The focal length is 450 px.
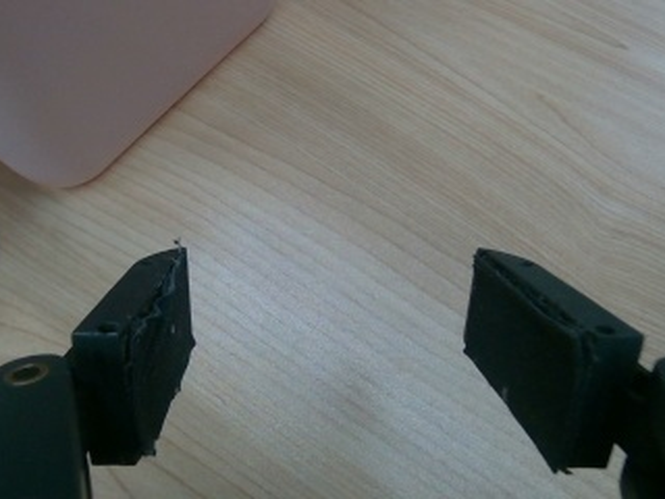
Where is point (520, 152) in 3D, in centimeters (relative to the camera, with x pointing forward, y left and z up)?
(20.4, -8.1, 4.2)

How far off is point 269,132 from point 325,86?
1.43 inches

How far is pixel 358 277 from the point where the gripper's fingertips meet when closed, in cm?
5.9

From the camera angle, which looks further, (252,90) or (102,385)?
(252,90)

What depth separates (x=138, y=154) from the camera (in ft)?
0.586

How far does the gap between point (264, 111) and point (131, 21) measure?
6.6 cm

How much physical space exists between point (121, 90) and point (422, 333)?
140 millimetres

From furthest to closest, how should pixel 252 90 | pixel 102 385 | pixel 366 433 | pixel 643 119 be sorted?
pixel 643 119, pixel 252 90, pixel 366 433, pixel 102 385

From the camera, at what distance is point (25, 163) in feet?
0.489

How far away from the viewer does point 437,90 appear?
0.212 meters

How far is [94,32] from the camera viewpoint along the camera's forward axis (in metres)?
0.132

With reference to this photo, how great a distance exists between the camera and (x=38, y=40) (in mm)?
118

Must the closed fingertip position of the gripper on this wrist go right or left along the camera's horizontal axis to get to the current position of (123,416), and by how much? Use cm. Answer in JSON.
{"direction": "left", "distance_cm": 3.0}

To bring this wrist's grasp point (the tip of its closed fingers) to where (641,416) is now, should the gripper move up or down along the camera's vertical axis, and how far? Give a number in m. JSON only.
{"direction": "down", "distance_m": 0.017}

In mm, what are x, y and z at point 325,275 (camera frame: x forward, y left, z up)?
(170, 3, -10)

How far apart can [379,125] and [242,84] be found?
0.210ft

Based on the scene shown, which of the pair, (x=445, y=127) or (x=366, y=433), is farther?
(x=445, y=127)

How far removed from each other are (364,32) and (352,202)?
0.311 ft

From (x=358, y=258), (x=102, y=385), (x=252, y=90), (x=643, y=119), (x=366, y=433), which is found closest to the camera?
(x=102, y=385)

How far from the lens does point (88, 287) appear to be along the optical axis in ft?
0.510

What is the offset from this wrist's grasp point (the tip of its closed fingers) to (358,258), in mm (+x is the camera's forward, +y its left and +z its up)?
(61, -11, 3)

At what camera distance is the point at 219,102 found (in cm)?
19.4

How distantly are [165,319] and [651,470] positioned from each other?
77 millimetres

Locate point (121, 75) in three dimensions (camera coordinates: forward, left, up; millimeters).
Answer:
(152, 74, 61)

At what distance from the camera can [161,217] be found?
170mm

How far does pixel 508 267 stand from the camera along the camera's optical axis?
9.0 cm

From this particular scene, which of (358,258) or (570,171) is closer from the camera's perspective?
(358,258)
